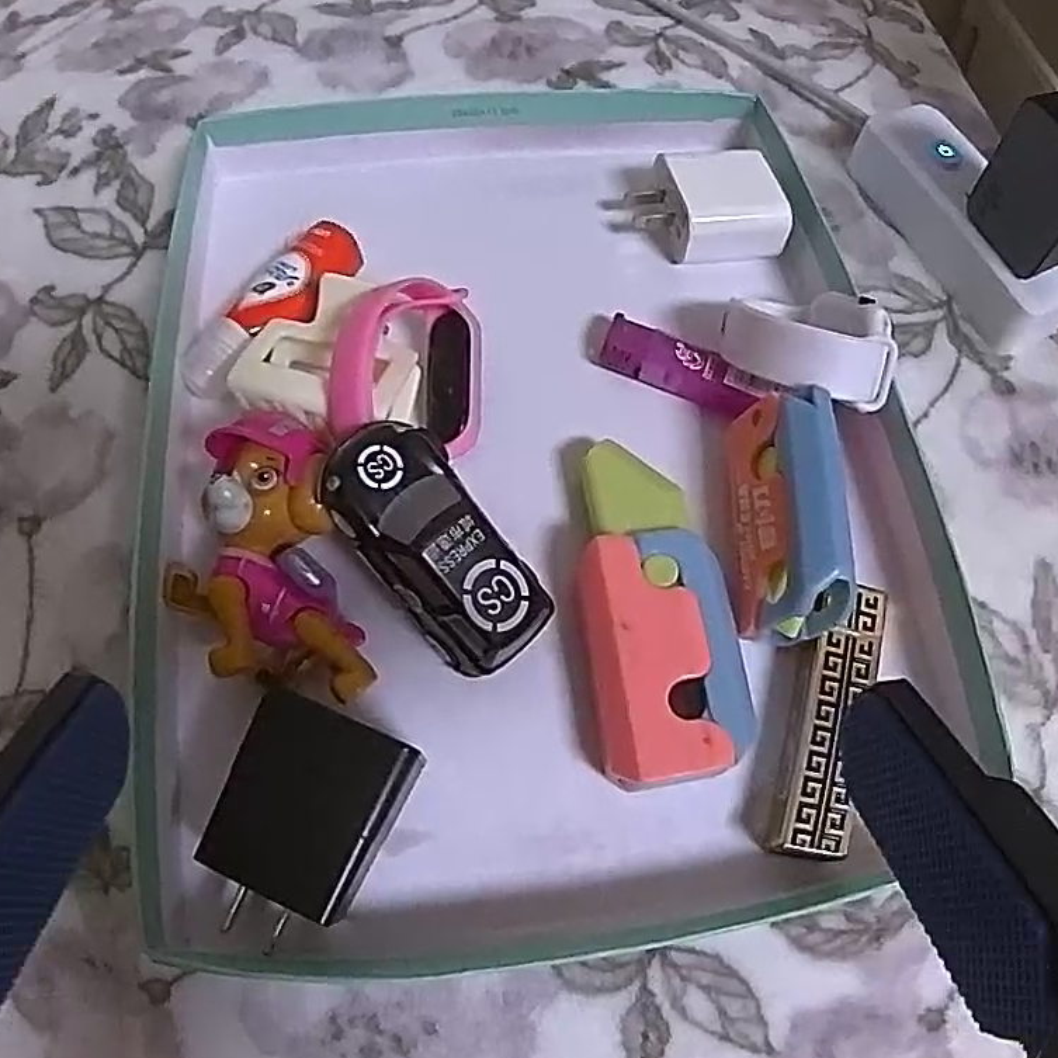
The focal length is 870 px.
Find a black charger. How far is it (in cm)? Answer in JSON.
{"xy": [309, 810], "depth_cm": 19.0}
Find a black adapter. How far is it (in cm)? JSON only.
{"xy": [1026, 198], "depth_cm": 26.6}
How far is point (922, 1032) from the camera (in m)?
0.179
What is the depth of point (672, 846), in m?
0.211
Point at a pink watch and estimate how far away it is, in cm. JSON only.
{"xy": [408, 353], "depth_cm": 26.3}
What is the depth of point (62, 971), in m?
0.188
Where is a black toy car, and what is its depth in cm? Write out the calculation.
Location: (436, 550)
Endpoints: (353, 433), (512, 658)
Size in pixels = √((512 - 353)² + (658 - 433)²) = 276 px
Real size ≈ 7.1 cm
Distance from the camera = focal length × real size / size in pixels = 870 × 7.1 / 276 = 22.4 cm
